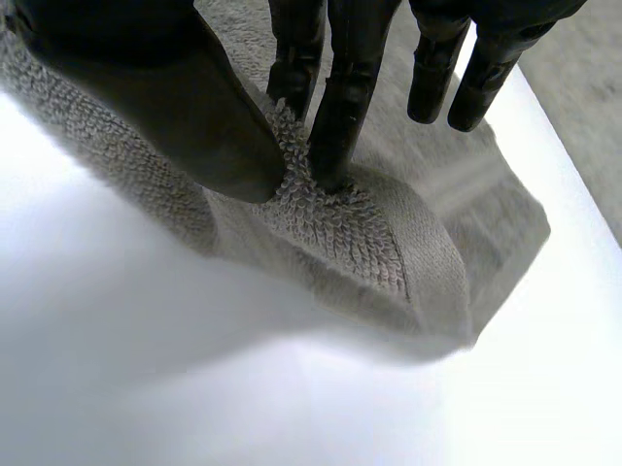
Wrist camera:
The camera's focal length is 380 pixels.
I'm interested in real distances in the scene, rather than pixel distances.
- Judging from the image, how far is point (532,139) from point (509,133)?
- 5.6 centimetres
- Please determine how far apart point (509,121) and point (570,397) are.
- 31.6 centimetres
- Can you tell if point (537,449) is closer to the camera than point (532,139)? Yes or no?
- yes
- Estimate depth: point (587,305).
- 40.6 centimetres
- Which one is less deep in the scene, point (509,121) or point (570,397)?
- point (570,397)
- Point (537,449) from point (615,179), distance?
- 39.5 centimetres
